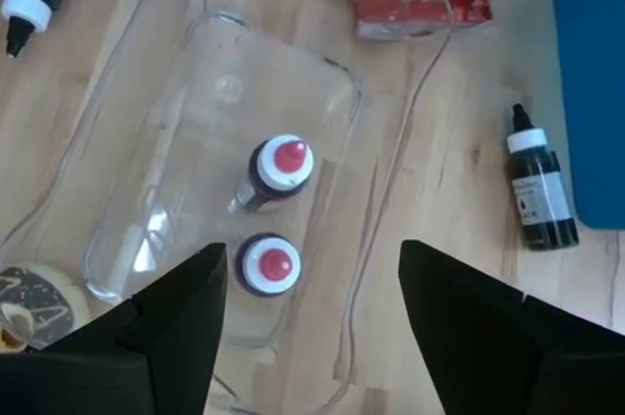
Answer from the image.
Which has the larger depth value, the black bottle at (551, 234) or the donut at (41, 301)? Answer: The black bottle
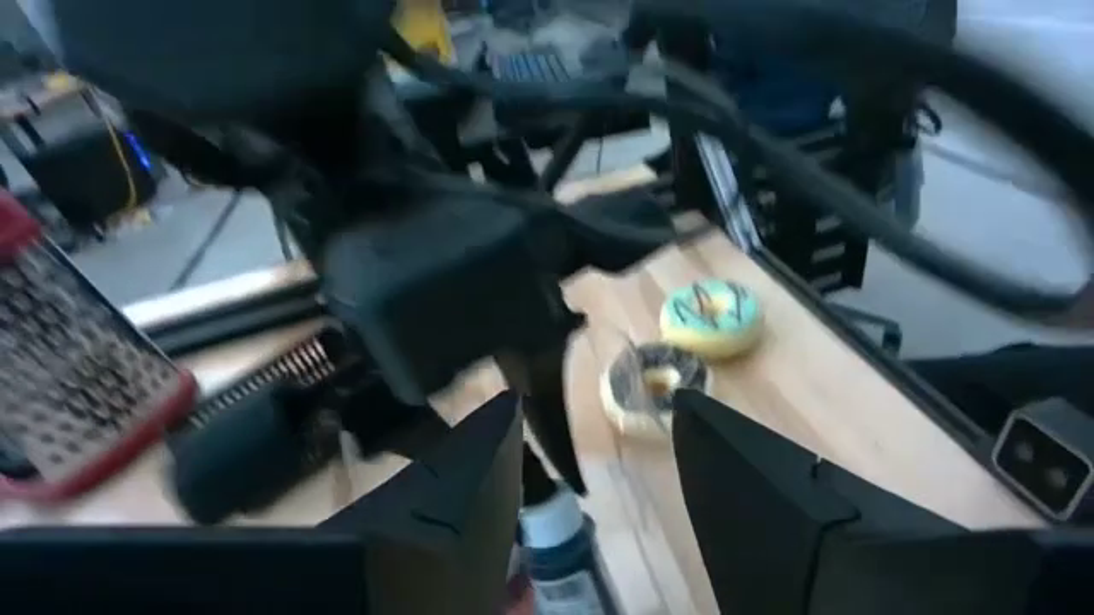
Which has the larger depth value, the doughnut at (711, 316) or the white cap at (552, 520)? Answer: The doughnut
